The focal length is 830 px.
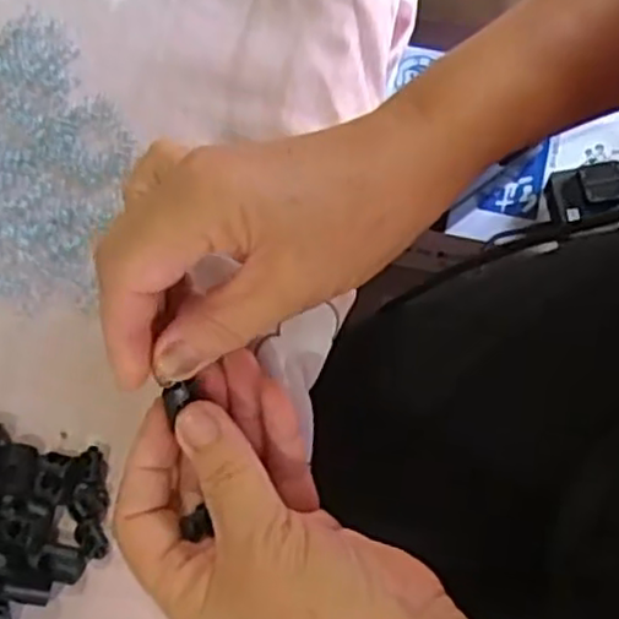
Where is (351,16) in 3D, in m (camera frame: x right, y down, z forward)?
(0.021, -0.146, 0.412)

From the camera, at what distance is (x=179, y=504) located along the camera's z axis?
321 millimetres

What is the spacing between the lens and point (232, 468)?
30.2cm

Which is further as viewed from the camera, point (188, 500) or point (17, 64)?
point (17, 64)

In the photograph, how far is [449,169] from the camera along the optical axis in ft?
0.946

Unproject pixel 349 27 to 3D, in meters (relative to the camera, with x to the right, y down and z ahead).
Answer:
(0.020, -0.140, 0.411)

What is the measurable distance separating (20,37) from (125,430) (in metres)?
0.210

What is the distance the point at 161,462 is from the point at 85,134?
0.170 metres

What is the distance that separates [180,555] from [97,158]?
193mm

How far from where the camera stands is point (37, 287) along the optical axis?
379mm

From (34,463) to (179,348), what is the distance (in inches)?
3.80

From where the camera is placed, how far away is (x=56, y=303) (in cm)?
37.6

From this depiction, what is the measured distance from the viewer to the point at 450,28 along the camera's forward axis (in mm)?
871

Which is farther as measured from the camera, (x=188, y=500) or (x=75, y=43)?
(x=75, y=43)

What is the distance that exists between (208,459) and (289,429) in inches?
1.36

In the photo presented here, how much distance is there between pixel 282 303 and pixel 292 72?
0.161 metres

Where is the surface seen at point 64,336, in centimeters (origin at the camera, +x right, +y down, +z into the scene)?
(-10.8, 1.2, 37.3)

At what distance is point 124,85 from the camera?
410 millimetres

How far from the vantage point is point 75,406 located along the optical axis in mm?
363

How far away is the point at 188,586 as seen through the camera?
29.3 centimetres
